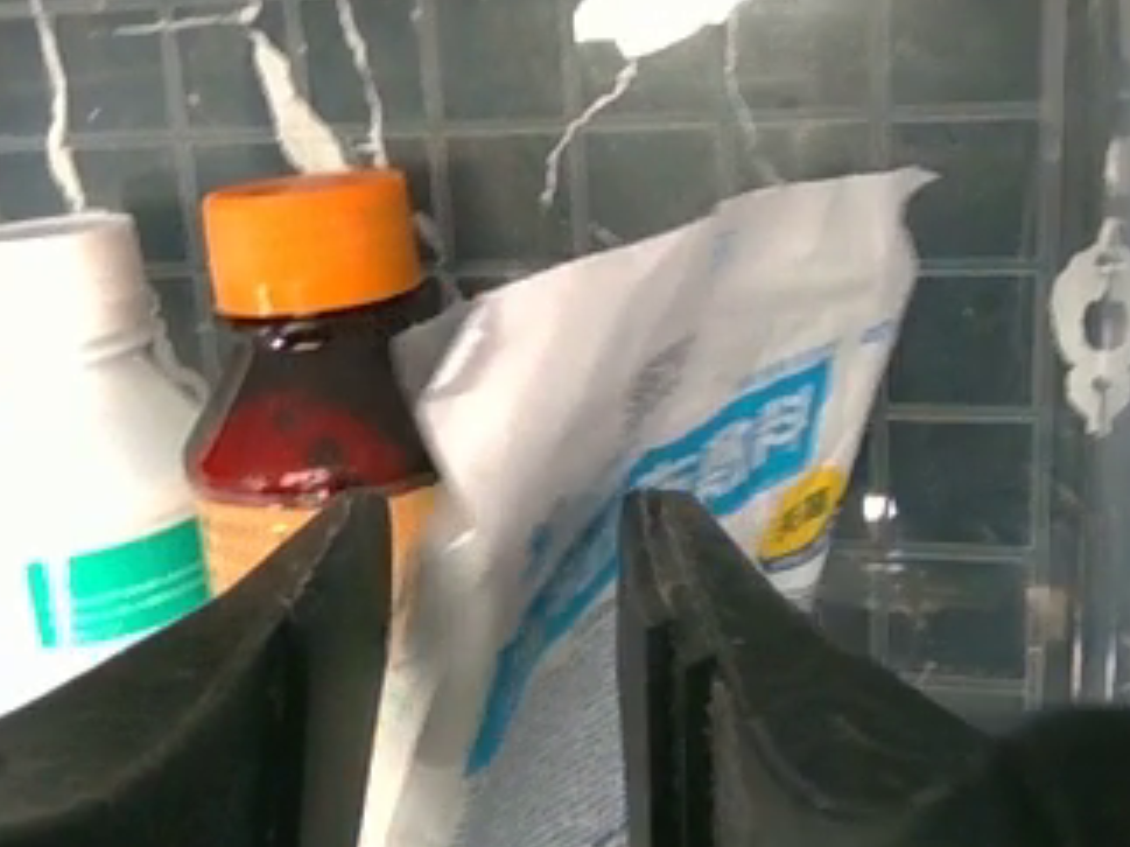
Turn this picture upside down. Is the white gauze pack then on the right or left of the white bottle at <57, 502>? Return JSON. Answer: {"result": "left"}
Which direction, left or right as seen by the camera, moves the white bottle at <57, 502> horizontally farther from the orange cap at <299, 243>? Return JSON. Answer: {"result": "left"}
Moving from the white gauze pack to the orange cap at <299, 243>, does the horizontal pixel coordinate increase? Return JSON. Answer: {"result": "no"}
